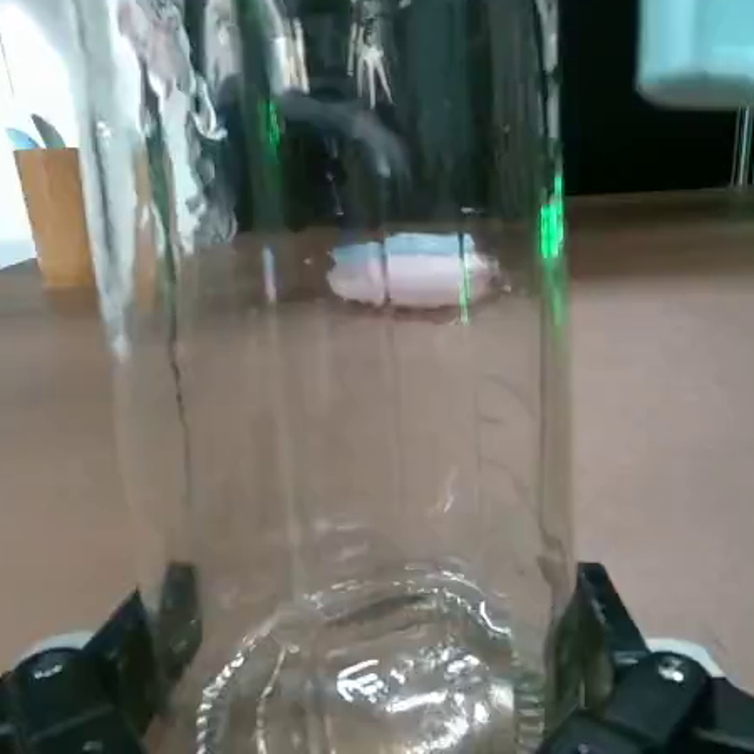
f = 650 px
What lateral offset separates the lid near (x=723, y=25) from the gripper's fingertips?
A: 12.9 centimeters left
B: 12.9 centimeters right
Answer:
B
How much farther forward along the gripper's pointing direction is the lid near (x=723, y=25) than the fingertips?
A: 5.9 centimeters
B: 28.7 centimeters
C: 13.1 centimeters
Answer:
C
